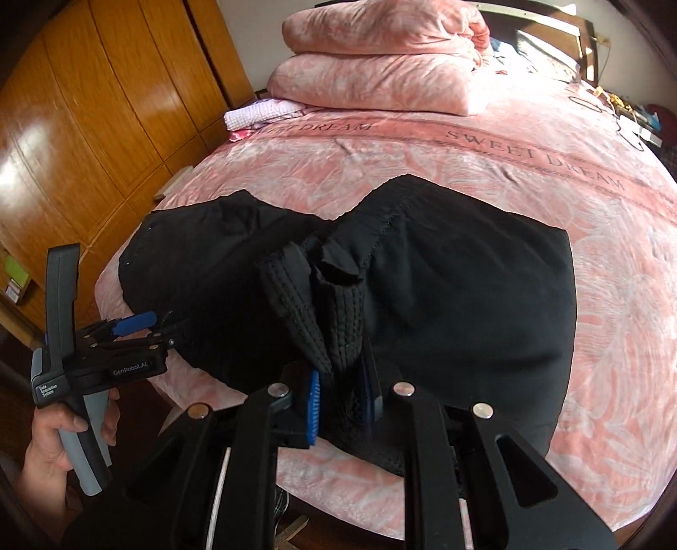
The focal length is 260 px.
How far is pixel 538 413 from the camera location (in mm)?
120

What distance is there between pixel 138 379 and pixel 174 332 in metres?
0.057

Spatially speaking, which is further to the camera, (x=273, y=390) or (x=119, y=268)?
(x=119, y=268)

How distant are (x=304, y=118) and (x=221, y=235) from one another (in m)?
0.527

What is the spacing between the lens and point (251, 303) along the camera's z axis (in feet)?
0.804

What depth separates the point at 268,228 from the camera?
33.2 centimetres

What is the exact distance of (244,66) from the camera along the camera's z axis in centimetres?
164.0

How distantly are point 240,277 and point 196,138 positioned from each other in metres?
1.896

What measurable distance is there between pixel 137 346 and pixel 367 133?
54.3cm

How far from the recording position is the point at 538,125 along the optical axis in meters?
0.423

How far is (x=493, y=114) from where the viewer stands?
0.483m

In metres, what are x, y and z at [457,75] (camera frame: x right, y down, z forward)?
(0.278, -0.481, 0.427)

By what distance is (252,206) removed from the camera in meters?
0.339

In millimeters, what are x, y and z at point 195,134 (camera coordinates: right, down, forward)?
(-1077, -1076, 1501)

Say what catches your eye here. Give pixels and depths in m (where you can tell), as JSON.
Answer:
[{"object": "pants", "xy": [466, 296]}, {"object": "white towel", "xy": [258, 114], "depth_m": 0.683}, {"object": "wooden wardrobe", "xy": [85, 127]}]

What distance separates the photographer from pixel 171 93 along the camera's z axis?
3.890 ft

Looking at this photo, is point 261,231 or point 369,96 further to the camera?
point 369,96
